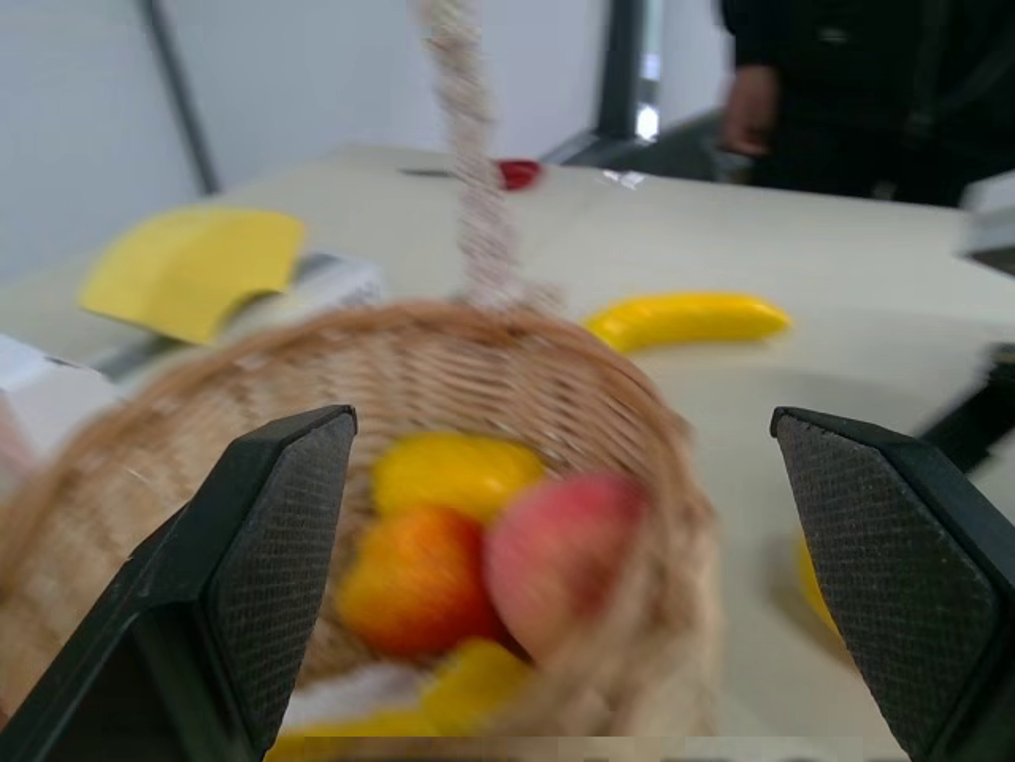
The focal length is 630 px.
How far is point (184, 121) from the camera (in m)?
0.873
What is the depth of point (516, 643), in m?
0.201
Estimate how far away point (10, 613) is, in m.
0.164
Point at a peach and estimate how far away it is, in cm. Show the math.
Pixel: (559, 543)
Endpoints: (500, 613), (632, 481)
Size in the image = √((632 − 500)² + (613 − 481)²) = 187 px
True size ≈ 5.6 cm
Depth = focal length × true size ÷ size in the image = 630 × 5.6 ÷ 187 = 18.9 cm
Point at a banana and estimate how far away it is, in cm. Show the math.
Pixel: (663, 318)
Endpoints: (685, 292), (689, 339)
Size in the image = √((689 − 685)² + (339 − 292)²) = 47 px
True size ≈ 3.0 cm
Depth = focal length × true size ÷ size in the image = 630 × 3.0 ÷ 47 = 40.2 cm
